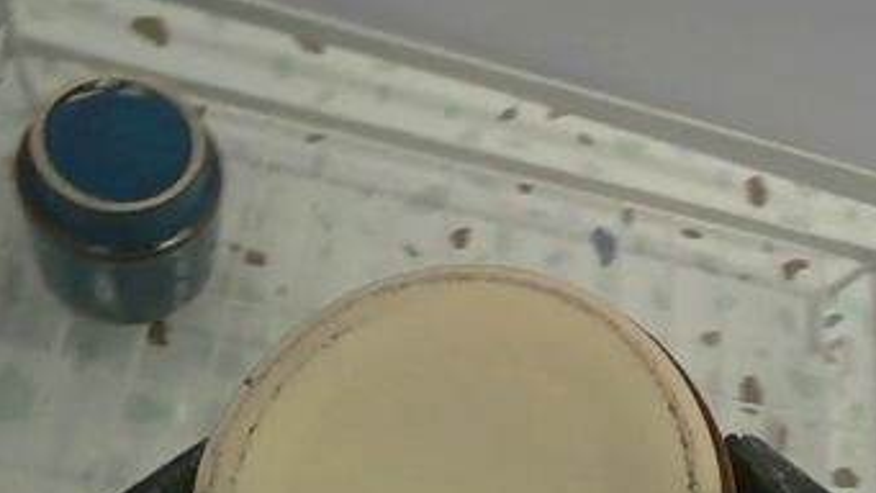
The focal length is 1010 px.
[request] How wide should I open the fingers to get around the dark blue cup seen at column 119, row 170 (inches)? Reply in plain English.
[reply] Measured across, the dark blue cup seen at column 119, row 170 comes to 2.3 in.
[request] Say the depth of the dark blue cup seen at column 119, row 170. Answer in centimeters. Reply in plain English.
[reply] The camera sees the dark blue cup seen at column 119, row 170 at a depth of 30.7 cm.
